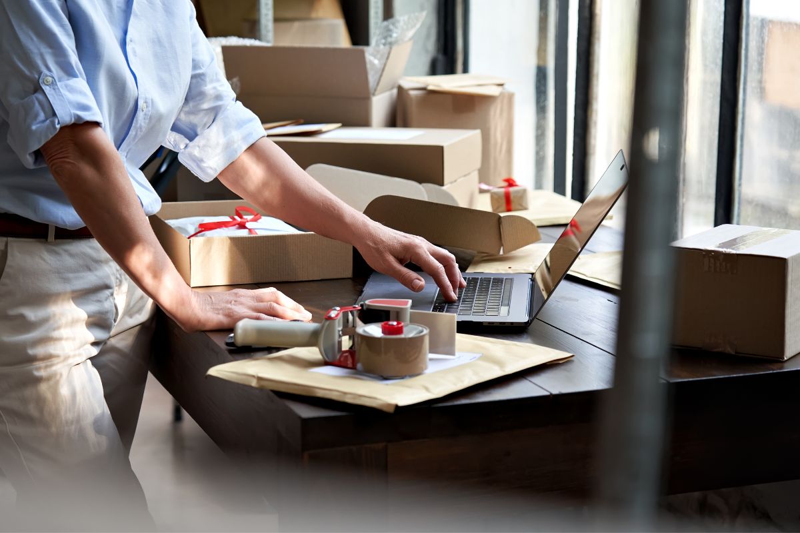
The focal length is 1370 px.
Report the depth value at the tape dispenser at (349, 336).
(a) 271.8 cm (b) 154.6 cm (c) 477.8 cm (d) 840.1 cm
b
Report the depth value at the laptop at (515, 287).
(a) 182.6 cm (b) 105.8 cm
a
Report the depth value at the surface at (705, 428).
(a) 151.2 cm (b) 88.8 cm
a
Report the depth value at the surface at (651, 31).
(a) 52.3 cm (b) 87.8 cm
b
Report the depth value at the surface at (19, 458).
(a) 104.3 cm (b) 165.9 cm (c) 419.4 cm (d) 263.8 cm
b
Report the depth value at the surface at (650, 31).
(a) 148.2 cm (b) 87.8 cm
b
